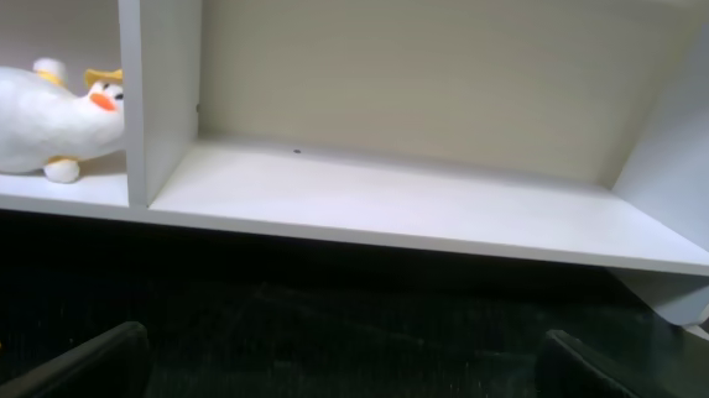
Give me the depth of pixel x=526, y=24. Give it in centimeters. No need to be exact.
about 46 cm
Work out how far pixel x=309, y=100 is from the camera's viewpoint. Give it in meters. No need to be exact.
about 0.47 m
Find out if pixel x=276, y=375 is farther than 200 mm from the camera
yes
